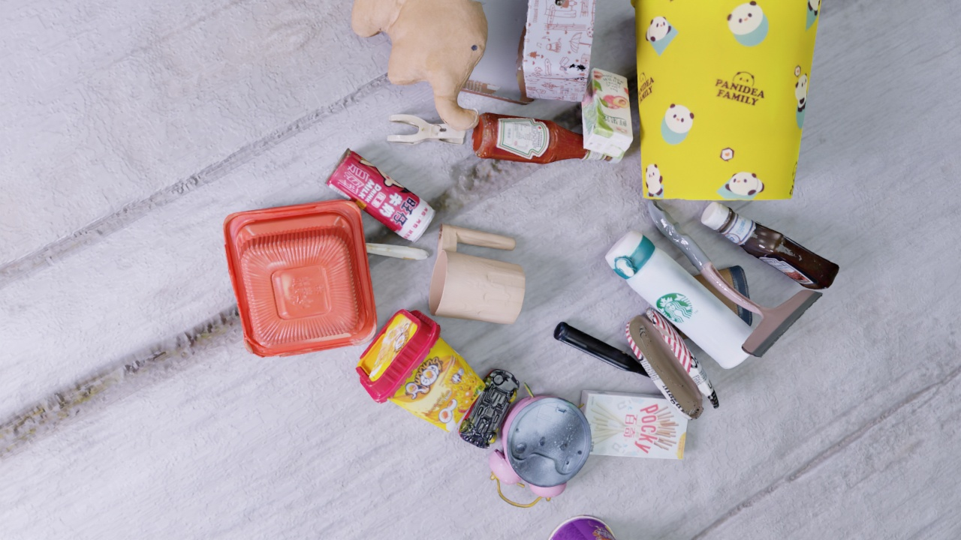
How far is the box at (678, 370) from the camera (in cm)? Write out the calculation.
Edges: (635, 316), (700, 414)
True size ≈ 16.2 cm
Apparent size = √((700 - 635)² + (414 - 316)²) = 118 px
Focal length ≈ 690 px
Depth = focal length · true size / apparent size = 690 · 16.2 / 118 = 94.7 cm
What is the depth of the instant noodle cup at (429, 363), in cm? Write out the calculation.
Edges: (375, 337), (470, 408)
True size ≈ 14.7 cm
Apparent size = √((470 - 375)² + (408 - 337)²) = 119 px
Depth = focal length · true size / apparent size = 690 · 14.7 / 119 = 85.2 cm
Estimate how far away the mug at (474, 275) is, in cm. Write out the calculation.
Edges: (476, 230), (476, 320)
True size ≈ 11.5 cm
Apparent size = 320 - 230 = 90 px
Depth = focal length · true size / apparent size = 690 · 11.5 / 90 = 88.2 cm
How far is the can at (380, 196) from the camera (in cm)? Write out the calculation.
Edges: (336, 165), (426, 229)
True size ≈ 13.7 cm
Apparent size = √((426 - 336)² + (229 - 165)²) = 110 px
Depth = focal length · true size / apparent size = 690 · 13.7 / 110 = 85.9 cm
